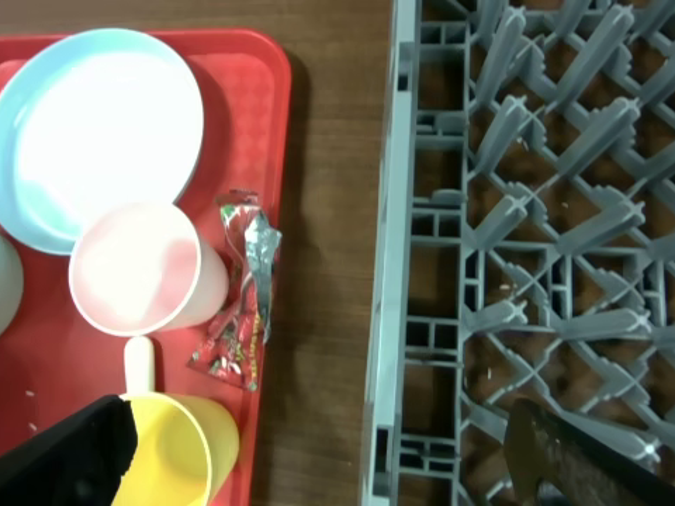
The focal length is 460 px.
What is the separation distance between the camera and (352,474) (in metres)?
0.288

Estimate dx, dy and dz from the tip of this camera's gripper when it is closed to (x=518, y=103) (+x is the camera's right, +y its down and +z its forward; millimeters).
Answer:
(94, -109, 134)

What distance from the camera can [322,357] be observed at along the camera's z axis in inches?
12.02

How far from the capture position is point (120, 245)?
26.9 cm

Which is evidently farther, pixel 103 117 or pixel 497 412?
pixel 103 117

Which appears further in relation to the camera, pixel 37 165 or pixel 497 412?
pixel 37 165

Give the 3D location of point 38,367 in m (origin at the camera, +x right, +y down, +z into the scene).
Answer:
(-0.219, 0.084, 0.321)

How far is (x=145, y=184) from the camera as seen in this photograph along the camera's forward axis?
0.340m

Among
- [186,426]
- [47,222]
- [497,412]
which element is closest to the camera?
[497,412]

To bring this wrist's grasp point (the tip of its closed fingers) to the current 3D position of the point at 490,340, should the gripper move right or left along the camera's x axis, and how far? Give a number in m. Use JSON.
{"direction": "right", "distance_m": 0.100}

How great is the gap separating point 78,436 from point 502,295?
267mm

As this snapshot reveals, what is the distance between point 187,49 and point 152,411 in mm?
276

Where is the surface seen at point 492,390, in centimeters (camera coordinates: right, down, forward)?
(9.6, 8.5, 28.9)

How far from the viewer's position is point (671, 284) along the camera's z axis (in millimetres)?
288

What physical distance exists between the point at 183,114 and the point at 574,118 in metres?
0.282

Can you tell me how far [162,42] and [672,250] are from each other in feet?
1.231

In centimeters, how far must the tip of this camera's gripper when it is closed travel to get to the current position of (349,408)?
21.3

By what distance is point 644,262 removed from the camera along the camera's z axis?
0.938 ft

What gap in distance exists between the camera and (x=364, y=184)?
12.95 inches

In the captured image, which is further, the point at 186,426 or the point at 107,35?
the point at 107,35

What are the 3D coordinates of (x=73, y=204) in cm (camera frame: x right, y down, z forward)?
(-20.5, -3.8, 34.3)

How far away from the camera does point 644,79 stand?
0.319m

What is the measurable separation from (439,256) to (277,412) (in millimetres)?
149

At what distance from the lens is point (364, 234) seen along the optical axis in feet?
1.053

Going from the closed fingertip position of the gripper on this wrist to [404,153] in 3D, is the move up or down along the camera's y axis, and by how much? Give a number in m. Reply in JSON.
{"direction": "up", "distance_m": 0.083}

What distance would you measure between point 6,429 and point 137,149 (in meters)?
0.225

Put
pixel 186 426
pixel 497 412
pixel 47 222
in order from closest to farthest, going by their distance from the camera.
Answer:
pixel 497 412 < pixel 186 426 < pixel 47 222
